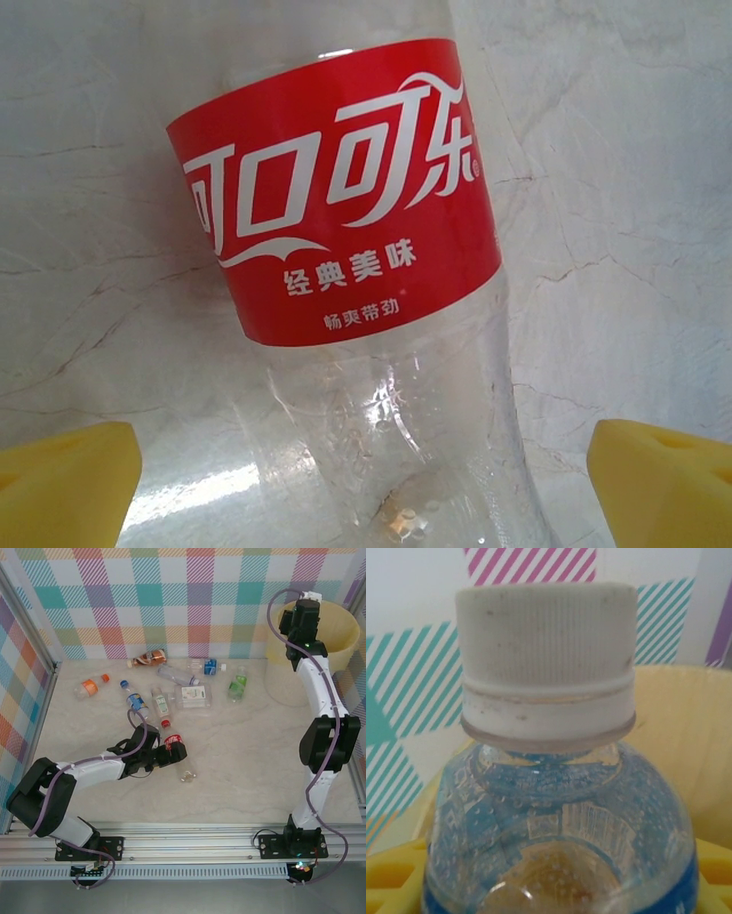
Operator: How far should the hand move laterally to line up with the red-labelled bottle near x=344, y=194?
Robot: 3 mm to the left
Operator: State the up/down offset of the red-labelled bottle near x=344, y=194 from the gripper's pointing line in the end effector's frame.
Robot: 52 mm up
